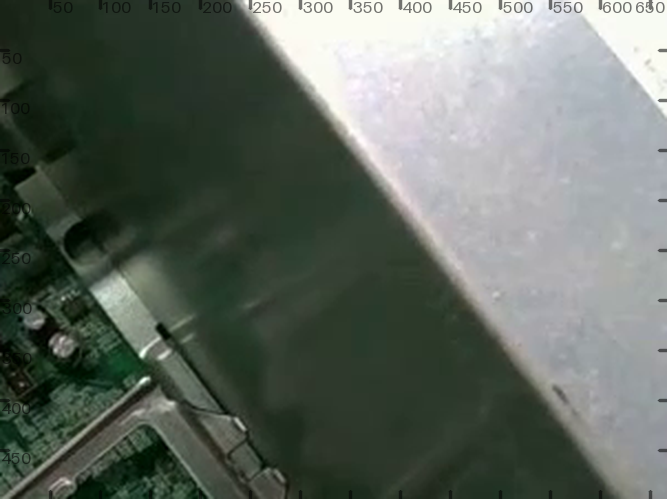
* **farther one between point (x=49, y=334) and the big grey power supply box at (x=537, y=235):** point (x=49, y=334)
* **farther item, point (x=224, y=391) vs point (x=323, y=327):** point (x=224, y=391)
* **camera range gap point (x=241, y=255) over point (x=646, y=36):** 3.6 cm
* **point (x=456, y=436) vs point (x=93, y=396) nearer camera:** point (x=456, y=436)
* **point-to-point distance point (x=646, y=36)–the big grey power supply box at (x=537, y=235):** 1.7 cm
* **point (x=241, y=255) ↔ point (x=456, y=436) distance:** 3.5 cm
